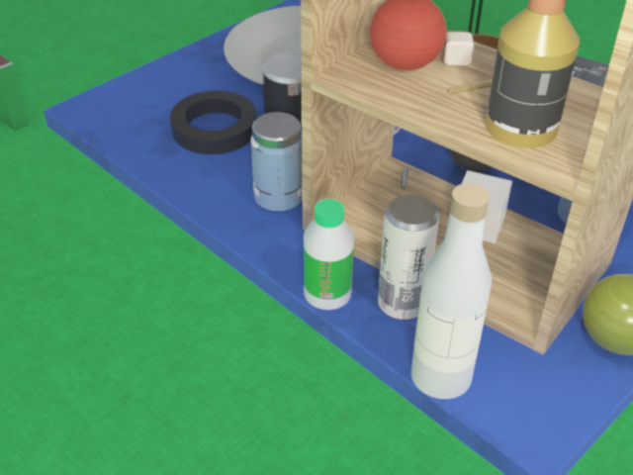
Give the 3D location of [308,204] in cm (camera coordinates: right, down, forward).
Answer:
(-1.0, -3.8, 97.9)

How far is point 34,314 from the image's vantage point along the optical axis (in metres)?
2.15

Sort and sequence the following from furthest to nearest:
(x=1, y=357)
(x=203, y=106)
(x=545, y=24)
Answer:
(x=1, y=357) → (x=203, y=106) → (x=545, y=24)

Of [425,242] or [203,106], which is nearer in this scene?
[425,242]

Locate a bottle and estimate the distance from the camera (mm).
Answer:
(328, 256), 865 mm

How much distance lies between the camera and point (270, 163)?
3.217 feet

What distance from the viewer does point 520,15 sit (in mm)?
732

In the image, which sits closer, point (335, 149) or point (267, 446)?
point (335, 149)

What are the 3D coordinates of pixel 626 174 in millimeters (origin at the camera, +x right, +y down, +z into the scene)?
(299, -61, 828)

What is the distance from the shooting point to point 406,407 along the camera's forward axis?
6.389ft

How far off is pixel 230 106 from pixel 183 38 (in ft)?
6.89

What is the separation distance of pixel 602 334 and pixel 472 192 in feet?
0.81

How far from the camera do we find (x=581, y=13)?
10.908 feet

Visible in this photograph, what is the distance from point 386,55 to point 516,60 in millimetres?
160

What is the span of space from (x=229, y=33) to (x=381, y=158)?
37.9 cm

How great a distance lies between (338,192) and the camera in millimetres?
1021

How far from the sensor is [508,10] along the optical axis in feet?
10.95

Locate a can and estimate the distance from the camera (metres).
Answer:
(406, 253), 0.838 metres

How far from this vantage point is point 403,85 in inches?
33.81
